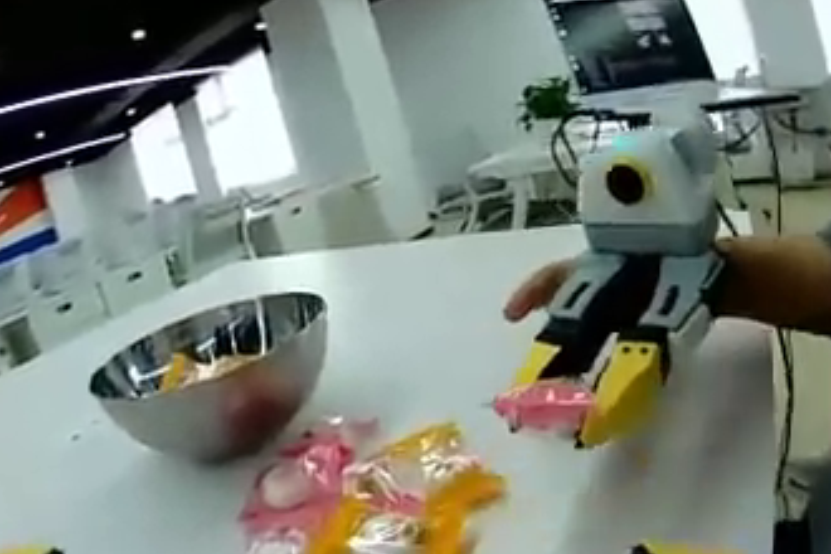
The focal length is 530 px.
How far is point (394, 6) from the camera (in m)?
5.034
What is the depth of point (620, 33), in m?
0.834
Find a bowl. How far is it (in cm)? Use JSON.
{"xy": [215, 419], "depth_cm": 33.4}
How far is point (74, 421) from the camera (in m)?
0.563
